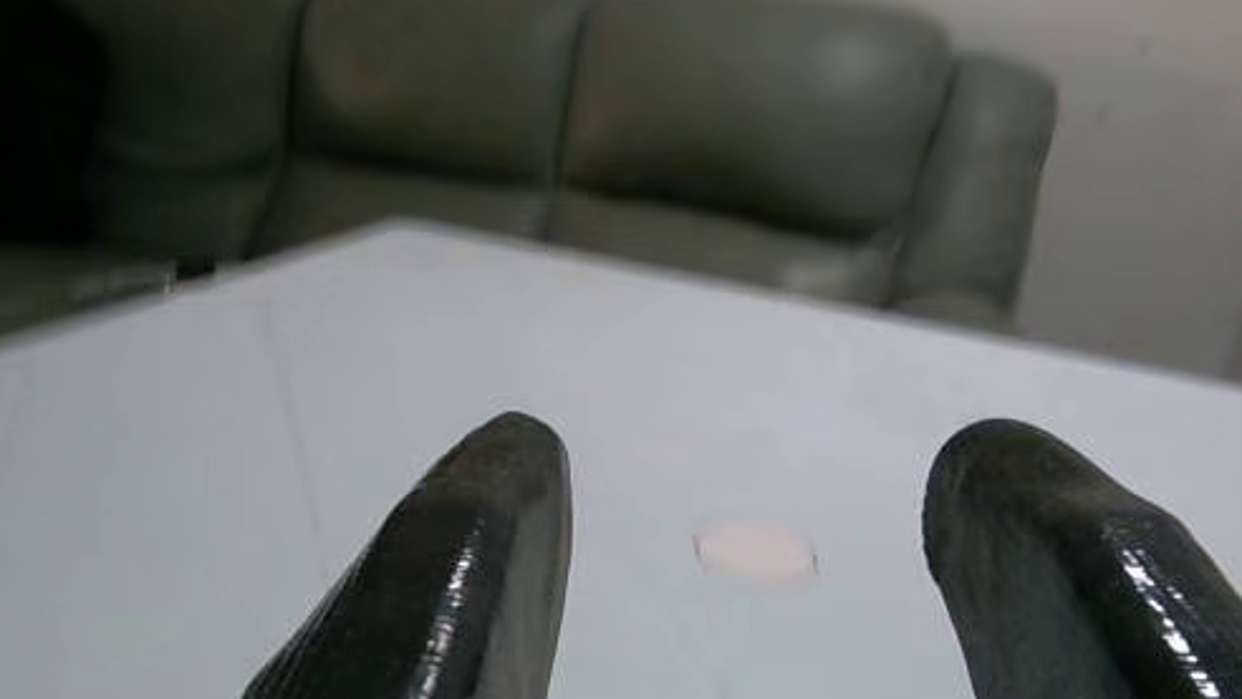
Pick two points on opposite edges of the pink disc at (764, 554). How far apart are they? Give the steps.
True size ≈ 4.9 cm
Edges: (691, 546), (816, 561)
Size in the image = √((816 − 691)² + (561 − 546)²) = 126 px
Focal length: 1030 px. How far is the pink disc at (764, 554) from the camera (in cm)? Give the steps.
Distance = focal length × true size / size in the image = 1030 × 4.9 / 126 = 40.1 cm
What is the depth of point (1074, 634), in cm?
7.0
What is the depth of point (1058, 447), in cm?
9.2
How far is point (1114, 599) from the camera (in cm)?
6.8
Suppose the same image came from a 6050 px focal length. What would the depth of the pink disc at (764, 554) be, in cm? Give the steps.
Distance = focal length × true size / size in the image = 6050 × 4.9 / 126 = 235.3 cm
